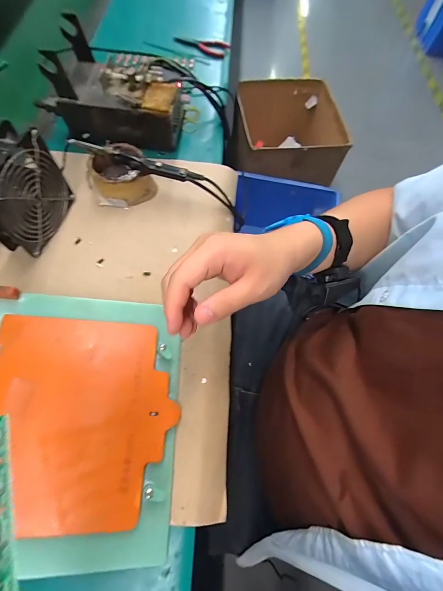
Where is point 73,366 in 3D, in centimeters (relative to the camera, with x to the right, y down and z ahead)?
(-15.8, 7.6, 29.8)

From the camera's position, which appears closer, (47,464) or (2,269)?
(47,464)

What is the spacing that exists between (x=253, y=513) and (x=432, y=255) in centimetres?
43.4

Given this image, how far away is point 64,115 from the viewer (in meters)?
0.448

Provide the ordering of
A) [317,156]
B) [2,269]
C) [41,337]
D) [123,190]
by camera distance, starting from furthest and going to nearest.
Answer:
[317,156], [123,190], [2,269], [41,337]

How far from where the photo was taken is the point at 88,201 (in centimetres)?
43.1

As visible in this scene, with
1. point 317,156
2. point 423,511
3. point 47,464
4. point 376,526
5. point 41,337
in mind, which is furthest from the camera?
point 317,156

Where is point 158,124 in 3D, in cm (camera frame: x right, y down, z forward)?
(-10.0, -27.1, 44.3)

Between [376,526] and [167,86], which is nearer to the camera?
[376,526]

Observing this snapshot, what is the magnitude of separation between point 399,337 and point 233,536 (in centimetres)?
41.9

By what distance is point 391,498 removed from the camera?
207 mm

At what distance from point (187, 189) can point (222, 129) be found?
6.84 inches

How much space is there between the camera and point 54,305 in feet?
1.074

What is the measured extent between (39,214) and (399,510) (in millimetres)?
481

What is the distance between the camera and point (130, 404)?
0.300m

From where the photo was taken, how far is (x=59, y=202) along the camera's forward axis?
0.396 meters

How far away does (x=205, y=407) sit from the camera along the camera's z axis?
331 mm

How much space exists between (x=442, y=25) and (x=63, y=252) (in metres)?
2.657

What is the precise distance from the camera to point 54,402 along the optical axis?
279 mm

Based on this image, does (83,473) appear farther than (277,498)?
No

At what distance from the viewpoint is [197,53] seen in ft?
2.054

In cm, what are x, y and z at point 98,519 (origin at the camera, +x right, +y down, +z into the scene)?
(-11.1, 20.3, 25.2)

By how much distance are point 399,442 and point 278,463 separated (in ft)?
0.626
